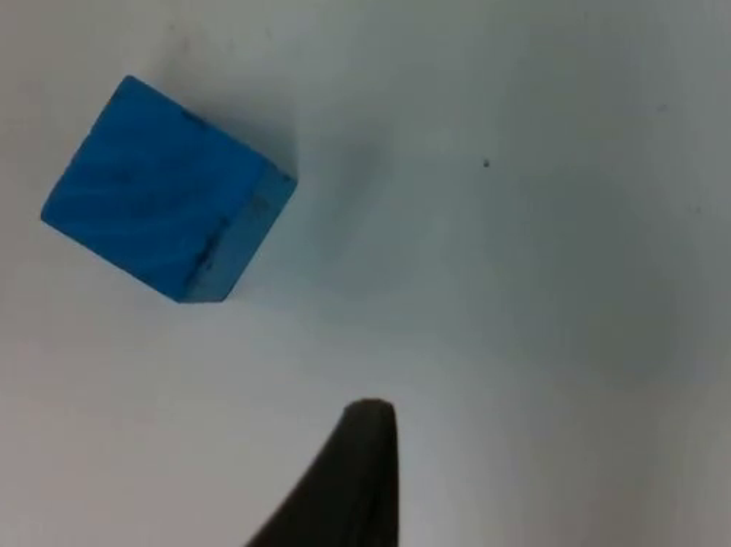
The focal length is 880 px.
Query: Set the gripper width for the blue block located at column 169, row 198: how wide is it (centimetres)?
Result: Approximately 6.4 cm
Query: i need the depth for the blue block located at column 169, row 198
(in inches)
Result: Approximately 10.1 in
